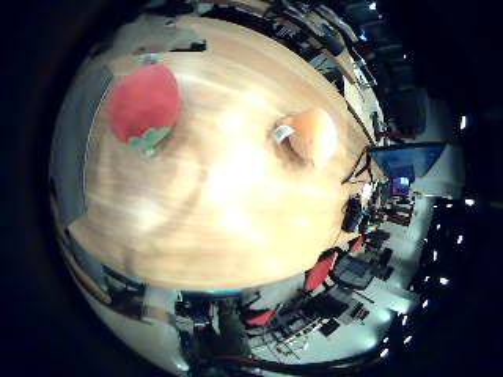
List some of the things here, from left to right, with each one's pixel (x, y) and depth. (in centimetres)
- orange plush toy: [312, 134]; 19.2 cm
- red chair: [356, 244]; 138.0 cm

